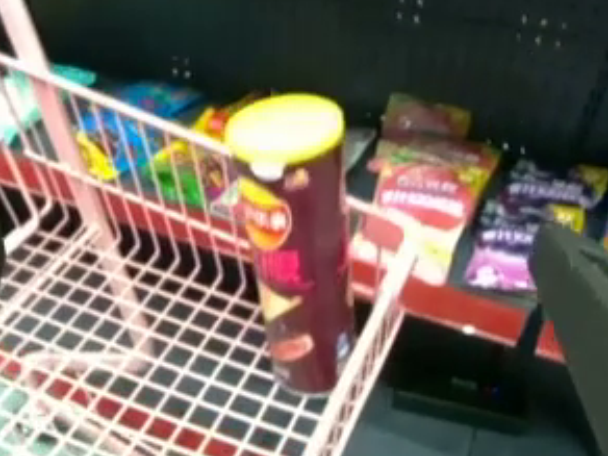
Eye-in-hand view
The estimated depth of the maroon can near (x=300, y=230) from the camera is 40.8 cm.
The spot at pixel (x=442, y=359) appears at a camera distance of 111.4 cm.
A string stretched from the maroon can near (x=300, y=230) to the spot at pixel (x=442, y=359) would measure 77.2 cm.
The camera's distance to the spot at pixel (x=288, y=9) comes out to 95.4 cm.
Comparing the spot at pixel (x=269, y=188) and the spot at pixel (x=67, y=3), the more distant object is the spot at pixel (x=67, y=3).
